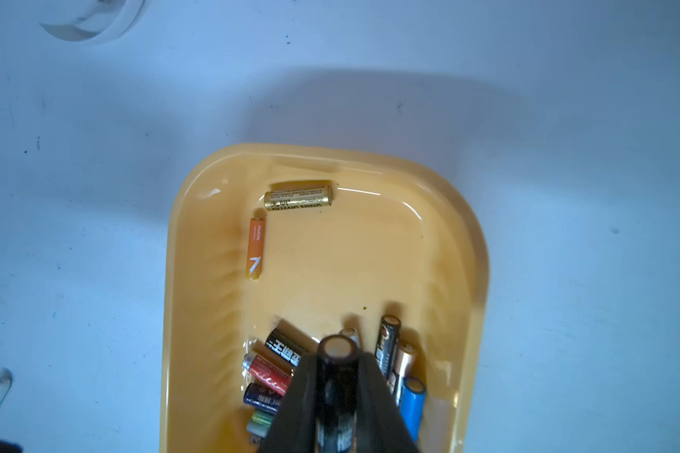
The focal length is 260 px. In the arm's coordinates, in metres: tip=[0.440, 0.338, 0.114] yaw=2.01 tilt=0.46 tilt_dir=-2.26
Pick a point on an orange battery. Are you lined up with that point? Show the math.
Orange battery: pixel (255, 223)
Going straight down, the gripper lands at: (333, 367)
Offset right in the image: about -0.076 m
Offset up in the image: about 0.041 m
Image right, in the arm's axes = (cos(yaw), sin(yaw)) = (cos(2.01), sin(2.01)) = (-0.425, 0.905)
Image up, in the arm's axes = (-sin(yaw), cos(yaw)) = (-0.905, -0.425)
Move = offset right * image right + offset up * image up = -0.076 * (-0.425, 0.905) + 0.041 * (-0.905, -0.425) = (-0.005, -0.086) m
Target = tip + move = (0.440, 0.338) + (-0.005, -0.086) = (0.435, 0.252) m
Length of the move = sqrt((-0.005)^2 + (-0.086)^2) = 0.086 m
Lined up (within 0.02 m)? 0.086 >= 0.02, so no
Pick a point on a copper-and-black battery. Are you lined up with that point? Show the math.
Copper-and-black battery: pixel (386, 346)
Going straight down, the gripper lands at: (333, 367)
Offset right in the image: about 0.018 m
Offset up in the image: about -0.034 m (as if seen from straight overhead; perspective puts the point's pixel above the landing spot)
Image right, in the arm's axes = (cos(yaw), sin(yaw)) = (cos(2.01), sin(2.01)) = (-0.425, 0.905)
Image up, in the arm's axes = (-sin(yaw), cos(yaw)) = (-0.905, -0.425)
Move = offset right * image right + offset up * image up = 0.018 * (-0.425, 0.905) + (-0.034) * (-0.905, -0.425) = (0.023, 0.031) m
Target = tip + move = (0.440, 0.338) + (0.023, 0.031) = (0.463, 0.369) m
Length of the move = sqrt(0.023^2 + 0.031^2) = 0.039 m
Lined up (within 0.02 m)? 0.039 >= 0.02, so no
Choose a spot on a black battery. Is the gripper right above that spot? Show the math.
Black battery: pixel (261, 396)
Going straight down, the gripper lands at: (333, 367)
Offset right in the image: about -0.074 m
Offset up in the image: about -0.082 m
Image right, in the arm's axes = (cos(yaw), sin(yaw)) = (cos(2.01), sin(2.01)) = (-0.425, 0.905)
Image up, in the arm's axes = (-sin(yaw), cos(yaw)) = (-0.905, -0.425)
Move = offset right * image right + offset up * image up = -0.074 * (-0.425, 0.905) + (-0.082) * (-0.905, -0.425) = (0.106, -0.032) m
Target = tip + move = (0.440, 0.338) + (0.106, -0.032) = (0.546, 0.306) m
Length of the move = sqrt(0.106^2 + (-0.032)^2) = 0.111 m
Lined up (within 0.02 m)? 0.111 >= 0.02, so no
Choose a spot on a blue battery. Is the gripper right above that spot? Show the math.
Blue battery: pixel (415, 391)
Going straight down, the gripper lands at: (333, 367)
Offset right in the image: about 0.037 m
Offset up in the image: about -0.057 m
Image right, in the arm's axes = (cos(yaw), sin(yaw)) = (cos(2.01), sin(2.01)) = (-0.425, 0.905)
Image up, in the arm's axes = (-sin(yaw), cos(yaw)) = (-0.905, -0.425)
Move = offset right * image right + offset up * image up = 0.037 * (-0.425, 0.905) + (-0.057) * (-0.905, -0.425) = (0.036, 0.058) m
Target = tip + move = (0.440, 0.338) + (0.036, 0.058) = (0.476, 0.396) m
Length of the move = sqrt(0.036^2 + 0.058^2) = 0.068 m
Lined up (within 0.02 m)? 0.068 >= 0.02, so no
